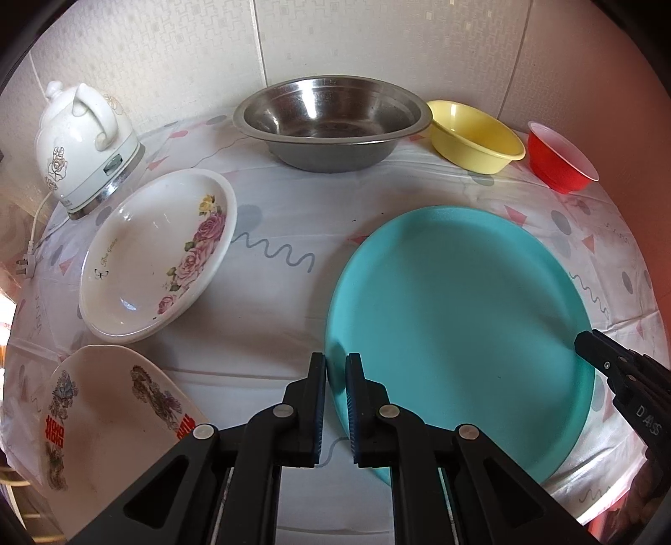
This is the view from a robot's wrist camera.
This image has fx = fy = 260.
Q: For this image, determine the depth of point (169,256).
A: 167 mm
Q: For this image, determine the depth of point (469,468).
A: 51 mm
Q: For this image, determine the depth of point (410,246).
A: 163 mm
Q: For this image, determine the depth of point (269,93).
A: 200 mm
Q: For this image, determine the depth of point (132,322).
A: 143 mm
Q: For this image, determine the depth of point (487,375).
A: 127 mm
